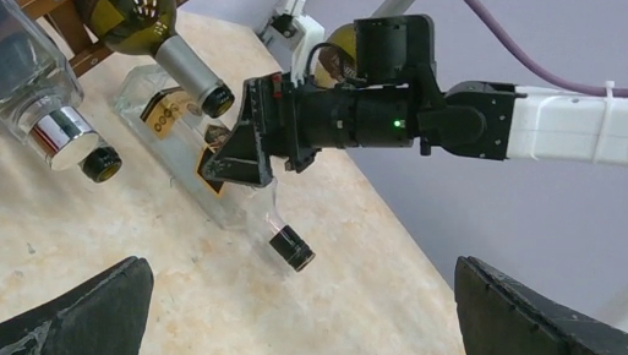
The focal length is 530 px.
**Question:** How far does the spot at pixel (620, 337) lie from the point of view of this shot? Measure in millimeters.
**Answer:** Roughly 90mm from the viewpoint.

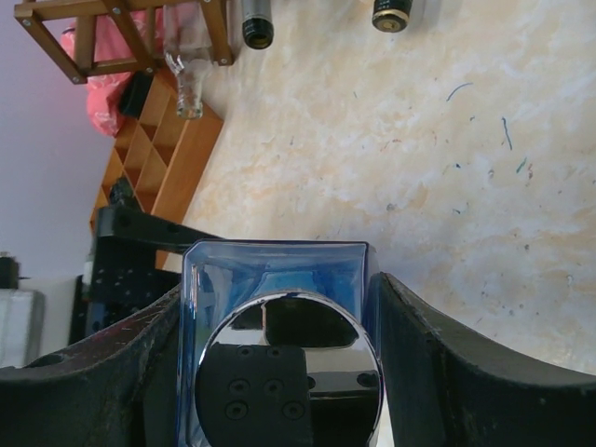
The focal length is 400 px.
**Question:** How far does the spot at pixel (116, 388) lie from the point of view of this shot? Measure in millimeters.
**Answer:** Roughly 70mm from the viewpoint.

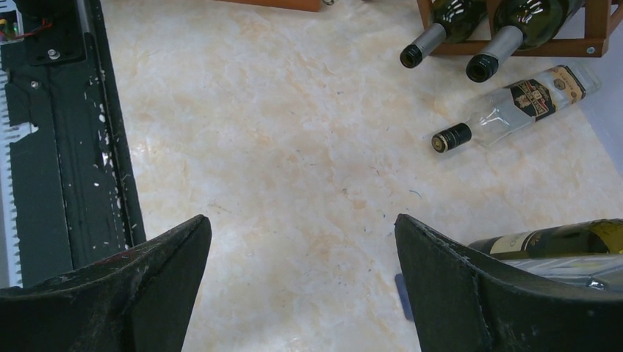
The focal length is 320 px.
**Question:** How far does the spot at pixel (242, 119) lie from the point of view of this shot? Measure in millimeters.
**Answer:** Roughly 457mm from the viewpoint.

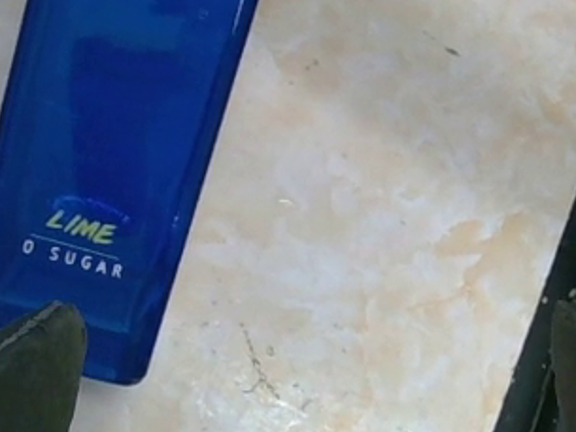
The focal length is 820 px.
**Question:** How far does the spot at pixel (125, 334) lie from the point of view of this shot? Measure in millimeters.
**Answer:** Roughly 248mm from the viewpoint.

